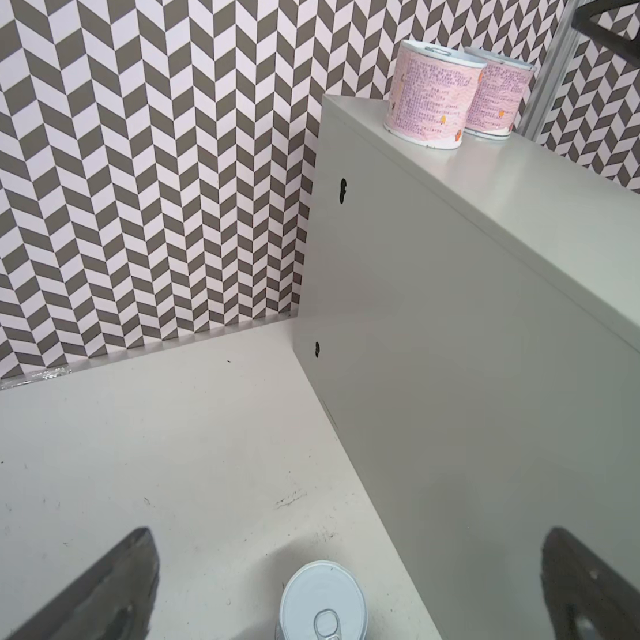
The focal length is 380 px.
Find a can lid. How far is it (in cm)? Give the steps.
Position in the image: (320, 590)
Edge pixels: (282, 600), (364, 600)
Size in the image = 364 - 282 = 82 px
Real size: about 7.1 cm
Depth = focal length * real size / size in the image = 380 * 7.1 / 82 = 32.9 cm
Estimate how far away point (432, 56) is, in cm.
30.2
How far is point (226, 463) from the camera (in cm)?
46.6
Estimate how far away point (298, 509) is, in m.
0.444
